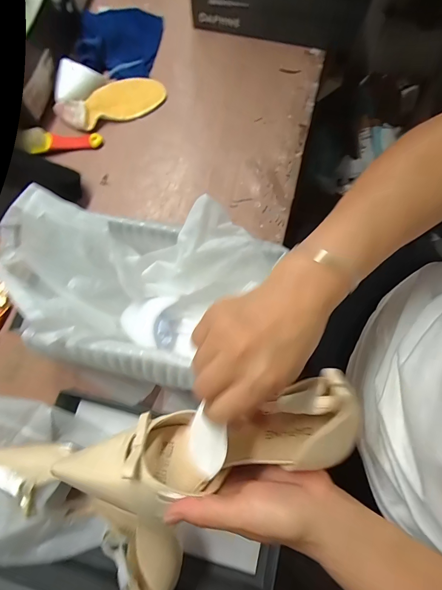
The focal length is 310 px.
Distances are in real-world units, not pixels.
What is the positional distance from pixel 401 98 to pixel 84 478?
1.205 m

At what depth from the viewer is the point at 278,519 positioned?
0.209 meters

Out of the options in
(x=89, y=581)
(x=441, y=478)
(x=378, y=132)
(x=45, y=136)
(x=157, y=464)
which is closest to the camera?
(x=441, y=478)

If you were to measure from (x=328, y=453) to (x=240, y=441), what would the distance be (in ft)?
0.248

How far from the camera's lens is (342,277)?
0.226 metres

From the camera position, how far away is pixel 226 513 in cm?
21.9

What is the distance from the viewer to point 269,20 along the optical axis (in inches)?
21.48

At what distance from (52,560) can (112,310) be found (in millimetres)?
277

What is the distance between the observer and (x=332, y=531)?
21.5cm

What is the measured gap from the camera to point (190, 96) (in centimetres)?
54.2

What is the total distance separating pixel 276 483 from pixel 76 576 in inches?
10.16

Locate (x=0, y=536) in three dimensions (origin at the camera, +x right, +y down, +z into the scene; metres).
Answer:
(-0.213, 0.233, 0.296)

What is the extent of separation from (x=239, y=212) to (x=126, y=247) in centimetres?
18.8

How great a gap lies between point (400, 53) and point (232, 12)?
52.9cm

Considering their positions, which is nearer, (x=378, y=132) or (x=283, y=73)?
(x=283, y=73)

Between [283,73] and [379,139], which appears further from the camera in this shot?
[379,139]

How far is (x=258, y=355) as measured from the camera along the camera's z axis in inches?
7.67

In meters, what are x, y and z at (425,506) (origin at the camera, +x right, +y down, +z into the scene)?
(0.170, 0.175, 0.252)

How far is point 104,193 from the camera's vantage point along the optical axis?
0.490 metres

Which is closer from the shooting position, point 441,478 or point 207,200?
point 441,478

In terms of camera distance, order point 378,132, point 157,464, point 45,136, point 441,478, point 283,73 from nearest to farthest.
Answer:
1. point 441,478
2. point 157,464
3. point 45,136
4. point 283,73
5. point 378,132

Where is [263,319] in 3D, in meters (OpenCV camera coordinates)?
(0.028, 0.016, 0.205)

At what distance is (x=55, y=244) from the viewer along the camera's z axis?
337 mm
